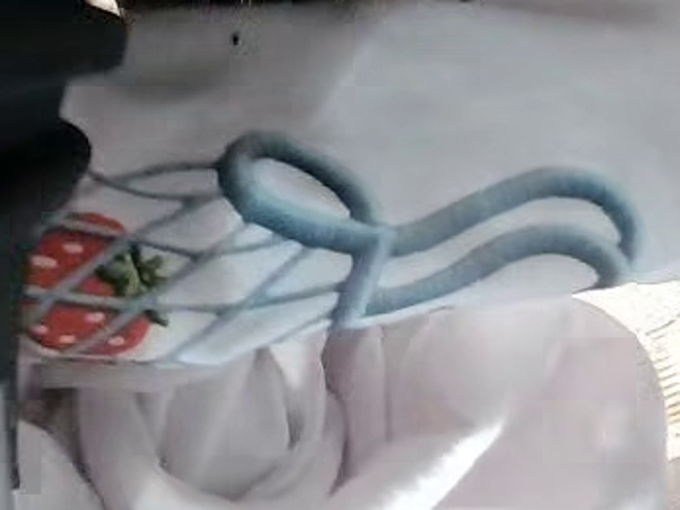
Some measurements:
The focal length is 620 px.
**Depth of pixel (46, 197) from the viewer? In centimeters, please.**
6.3

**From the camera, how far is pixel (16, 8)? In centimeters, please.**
5.2

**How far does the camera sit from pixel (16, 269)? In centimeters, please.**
6.4

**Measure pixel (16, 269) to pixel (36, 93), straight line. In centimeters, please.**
1.9

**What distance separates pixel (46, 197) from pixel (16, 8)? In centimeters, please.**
1.8

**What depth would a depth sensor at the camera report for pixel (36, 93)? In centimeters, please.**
5.9

